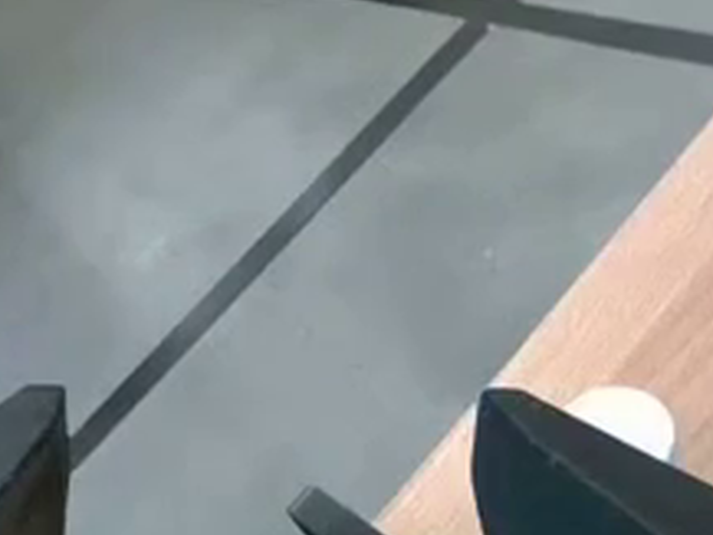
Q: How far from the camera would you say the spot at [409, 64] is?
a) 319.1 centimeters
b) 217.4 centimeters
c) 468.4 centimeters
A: b)
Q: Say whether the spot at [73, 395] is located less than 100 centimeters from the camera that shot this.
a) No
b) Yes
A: a)
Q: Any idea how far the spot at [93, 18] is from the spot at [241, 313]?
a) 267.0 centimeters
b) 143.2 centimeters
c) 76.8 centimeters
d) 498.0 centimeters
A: b)
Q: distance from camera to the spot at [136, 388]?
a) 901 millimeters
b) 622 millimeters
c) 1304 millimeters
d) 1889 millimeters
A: d)
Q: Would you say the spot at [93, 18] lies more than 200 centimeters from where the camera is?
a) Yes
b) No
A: a)
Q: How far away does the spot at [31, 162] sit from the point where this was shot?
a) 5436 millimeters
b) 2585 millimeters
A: b)
